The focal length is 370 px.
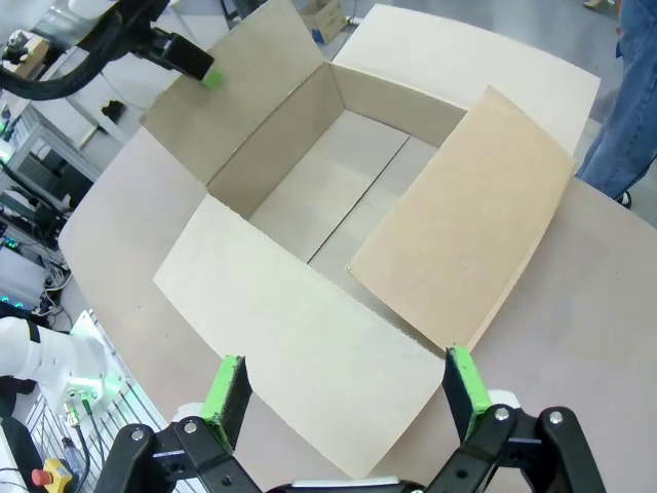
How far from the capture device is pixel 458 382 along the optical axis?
12.5cm

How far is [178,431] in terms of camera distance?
9.6cm

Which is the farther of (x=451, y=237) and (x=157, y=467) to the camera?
(x=451, y=237)

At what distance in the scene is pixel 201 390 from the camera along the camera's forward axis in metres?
0.447

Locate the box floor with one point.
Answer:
(330, 196)

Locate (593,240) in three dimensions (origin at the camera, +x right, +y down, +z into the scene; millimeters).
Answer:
(302, -19, 341)

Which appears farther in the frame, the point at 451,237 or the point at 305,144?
the point at 305,144

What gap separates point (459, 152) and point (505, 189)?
0.155ft

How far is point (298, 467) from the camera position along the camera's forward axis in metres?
0.387

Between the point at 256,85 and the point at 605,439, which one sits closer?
the point at 605,439

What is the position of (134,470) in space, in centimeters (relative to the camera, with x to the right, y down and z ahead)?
(-5.0, 5.7, 8.0)

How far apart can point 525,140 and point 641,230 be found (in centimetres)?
21.1

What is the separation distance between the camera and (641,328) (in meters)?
0.285

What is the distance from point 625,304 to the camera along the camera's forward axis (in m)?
0.302

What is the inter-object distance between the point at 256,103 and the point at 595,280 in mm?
435

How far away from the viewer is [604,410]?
275 millimetres

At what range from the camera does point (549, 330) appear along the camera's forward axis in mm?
332

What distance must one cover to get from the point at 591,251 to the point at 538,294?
0.274 feet
